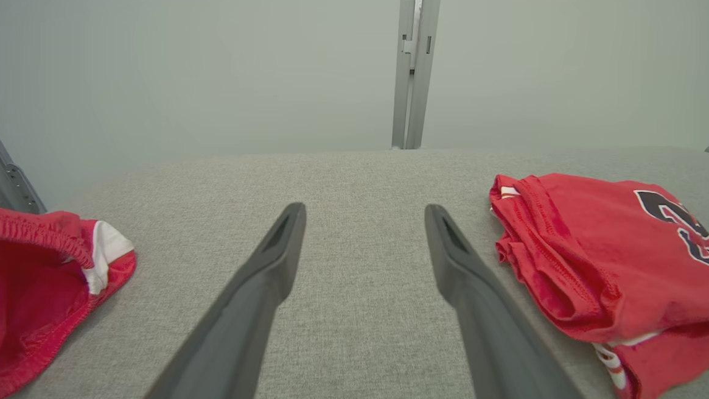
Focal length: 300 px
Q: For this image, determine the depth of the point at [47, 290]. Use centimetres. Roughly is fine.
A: Approximately 21 centimetres.
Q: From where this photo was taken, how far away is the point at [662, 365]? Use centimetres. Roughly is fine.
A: Approximately 17 centimetres.
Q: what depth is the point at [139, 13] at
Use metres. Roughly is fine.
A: Approximately 0.59 metres.
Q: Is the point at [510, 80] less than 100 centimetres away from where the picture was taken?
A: Yes.
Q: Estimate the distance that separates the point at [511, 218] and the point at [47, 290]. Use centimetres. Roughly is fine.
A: Approximately 37 centimetres.
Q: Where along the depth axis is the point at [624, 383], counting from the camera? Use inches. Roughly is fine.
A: Approximately 6 inches.
